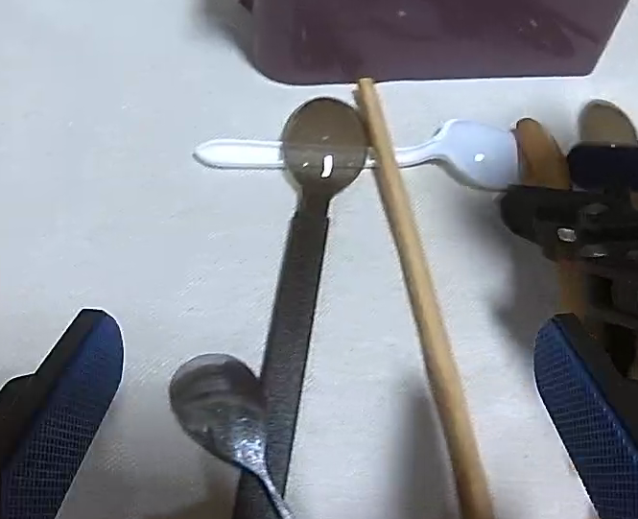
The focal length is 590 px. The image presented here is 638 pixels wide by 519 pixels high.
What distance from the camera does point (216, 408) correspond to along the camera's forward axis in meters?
0.161

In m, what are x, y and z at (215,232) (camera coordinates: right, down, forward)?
(-0.034, -0.008, 0.193)

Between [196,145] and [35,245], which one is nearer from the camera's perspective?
[35,245]

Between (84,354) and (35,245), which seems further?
(35,245)

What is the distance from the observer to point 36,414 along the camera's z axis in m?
0.082

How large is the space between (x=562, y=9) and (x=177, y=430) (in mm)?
227

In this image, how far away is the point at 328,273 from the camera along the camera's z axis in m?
0.190

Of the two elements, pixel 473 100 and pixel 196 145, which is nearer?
pixel 196 145

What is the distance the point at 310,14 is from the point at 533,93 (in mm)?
117

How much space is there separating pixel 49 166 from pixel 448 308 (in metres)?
0.148

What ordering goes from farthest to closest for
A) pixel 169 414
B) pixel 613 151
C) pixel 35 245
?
1. pixel 613 151
2. pixel 35 245
3. pixel 169 414

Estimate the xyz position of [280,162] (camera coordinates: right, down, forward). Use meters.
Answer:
(-0.014, -0.035, 0.211)

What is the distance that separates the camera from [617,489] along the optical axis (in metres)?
0.078

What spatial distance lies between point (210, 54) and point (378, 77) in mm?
74

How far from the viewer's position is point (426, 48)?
9.22 inches

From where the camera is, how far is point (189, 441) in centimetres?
15.6

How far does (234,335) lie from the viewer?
0.175m

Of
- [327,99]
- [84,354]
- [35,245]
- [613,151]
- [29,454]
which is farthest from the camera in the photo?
[327,99]

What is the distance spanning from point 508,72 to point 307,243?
5.46 inches

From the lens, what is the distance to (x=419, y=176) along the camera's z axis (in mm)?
219

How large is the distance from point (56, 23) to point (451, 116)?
0.186 metres

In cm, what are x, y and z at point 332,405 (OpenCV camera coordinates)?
(0.4, 4.2, 16.7)

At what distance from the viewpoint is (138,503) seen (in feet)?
0.472
